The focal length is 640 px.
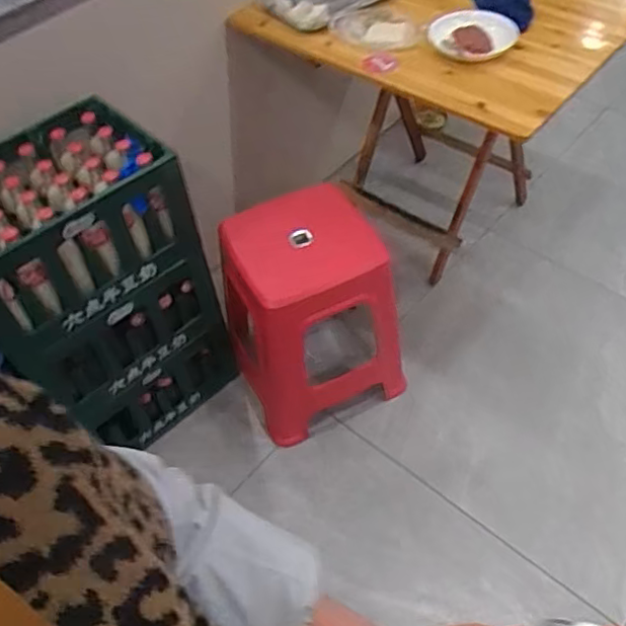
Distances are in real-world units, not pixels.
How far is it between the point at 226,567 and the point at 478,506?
42.60 inches

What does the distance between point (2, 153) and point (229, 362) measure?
2.650ft

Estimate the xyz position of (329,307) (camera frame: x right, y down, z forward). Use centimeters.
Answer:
(3.4, -1.1, 131.2)

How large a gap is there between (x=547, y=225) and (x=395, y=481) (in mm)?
933

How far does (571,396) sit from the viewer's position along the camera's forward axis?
5.080 ft

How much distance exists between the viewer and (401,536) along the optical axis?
4.541 ft

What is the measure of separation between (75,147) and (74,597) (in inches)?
42.86

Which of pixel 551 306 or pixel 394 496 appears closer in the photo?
pixel 394 496

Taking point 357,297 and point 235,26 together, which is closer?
point 357,297

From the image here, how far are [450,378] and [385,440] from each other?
237 mm

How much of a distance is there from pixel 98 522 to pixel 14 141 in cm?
112.1

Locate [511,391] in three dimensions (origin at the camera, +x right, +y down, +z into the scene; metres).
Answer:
(0.490, 0.194, 1.585)

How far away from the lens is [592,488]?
4.591 feet

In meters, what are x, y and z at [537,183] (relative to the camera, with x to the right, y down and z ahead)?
(0.705, -0.406, 2.010)

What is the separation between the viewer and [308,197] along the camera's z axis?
4.379ft

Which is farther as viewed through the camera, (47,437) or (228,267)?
(228,267)

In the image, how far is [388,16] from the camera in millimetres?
1386

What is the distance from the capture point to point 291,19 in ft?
4.67

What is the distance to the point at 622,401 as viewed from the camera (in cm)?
152.3

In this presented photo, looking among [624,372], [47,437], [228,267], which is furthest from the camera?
[624,372]

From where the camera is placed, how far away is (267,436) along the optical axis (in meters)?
1.54

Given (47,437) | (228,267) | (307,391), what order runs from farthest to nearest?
(307,391)
(228,267)
(47,437)

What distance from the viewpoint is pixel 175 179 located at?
1185mm
